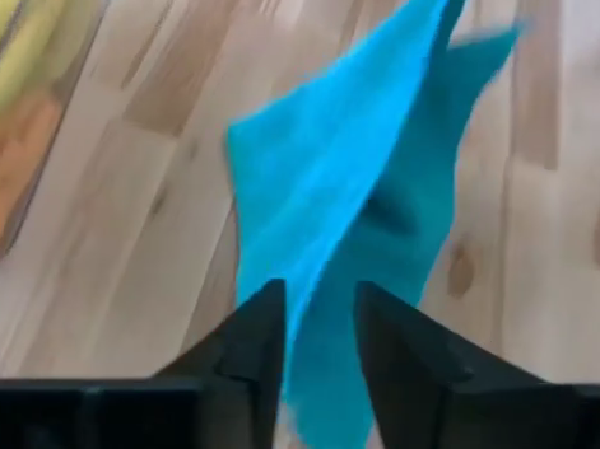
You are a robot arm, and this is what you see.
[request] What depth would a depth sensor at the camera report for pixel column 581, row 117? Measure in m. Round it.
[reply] 0.34 meters
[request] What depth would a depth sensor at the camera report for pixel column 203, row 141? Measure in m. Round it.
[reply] 0.27 meters
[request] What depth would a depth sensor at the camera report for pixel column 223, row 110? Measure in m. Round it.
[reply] 0.28 meters
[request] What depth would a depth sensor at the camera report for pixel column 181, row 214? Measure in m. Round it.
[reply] 0.25 meters
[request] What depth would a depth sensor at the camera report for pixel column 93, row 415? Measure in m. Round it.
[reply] 0.03 meters
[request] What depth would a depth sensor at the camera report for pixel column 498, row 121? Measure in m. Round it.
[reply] 0.32 meters
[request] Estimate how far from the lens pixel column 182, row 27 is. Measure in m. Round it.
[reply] 0.29 meters
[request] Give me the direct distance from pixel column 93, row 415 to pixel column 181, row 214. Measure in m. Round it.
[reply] 0.22 meters
